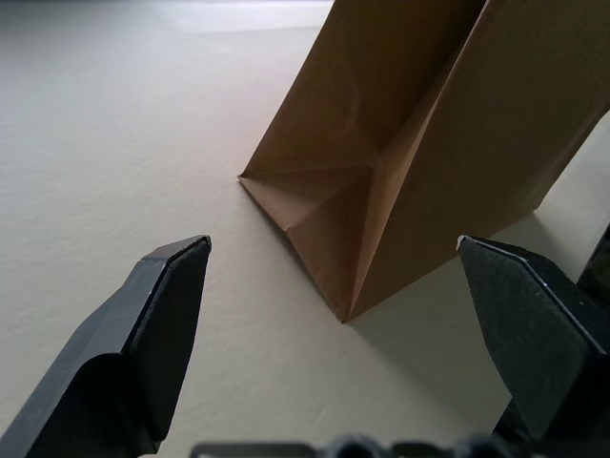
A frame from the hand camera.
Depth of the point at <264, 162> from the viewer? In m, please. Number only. 0.206
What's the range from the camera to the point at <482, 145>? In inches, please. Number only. 5.6
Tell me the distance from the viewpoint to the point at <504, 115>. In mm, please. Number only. 138
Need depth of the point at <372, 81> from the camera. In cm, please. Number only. 19.1
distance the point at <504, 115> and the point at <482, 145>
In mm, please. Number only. 13
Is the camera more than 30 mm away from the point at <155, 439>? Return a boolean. True
